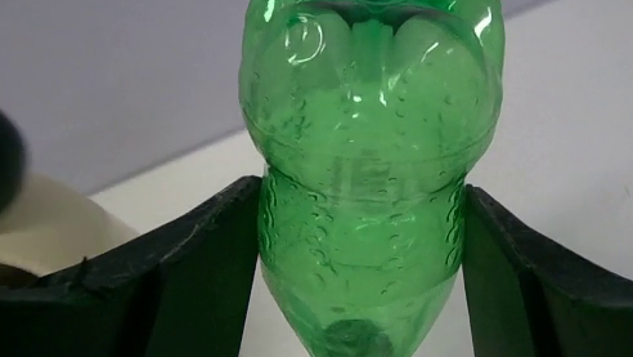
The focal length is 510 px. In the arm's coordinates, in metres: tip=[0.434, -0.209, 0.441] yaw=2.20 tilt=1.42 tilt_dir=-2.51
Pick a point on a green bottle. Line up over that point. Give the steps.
Green bottle: at (371, 144)
Going straight down, the gripper lands at: (361, 191)
Error right in the image ~ 0.005 m
Error up in the image ~ -0.009 m (measured in the arm's xy plane; from this camera angle, the point appears above the landing spot)
Image right, in the arm's axes = (cos(yaw), sin(yaw)) = (cos(2.20), sin(2.20)) = (-0.589, 0.808)
Image up, in the arm's axes = (-sin(yaw), cos(yaw)) = (-0.808, -0.589)
Move = error right * image right + error up * image up = 0.005 * (-0.589, 0.808) + (-0.009) * (-0.808, -0.589) = (0.004, 0.009) m
Goal = tip + move = (0.434, -0.209) + (0.004, 0.009) = (0.438, -0.200) m
Length of the move = sqrt(0.004**2 + 0.009**2) = 0.010 m
Lined up before the move (within 0.02 m)? 0.010 < 0.02, so yes
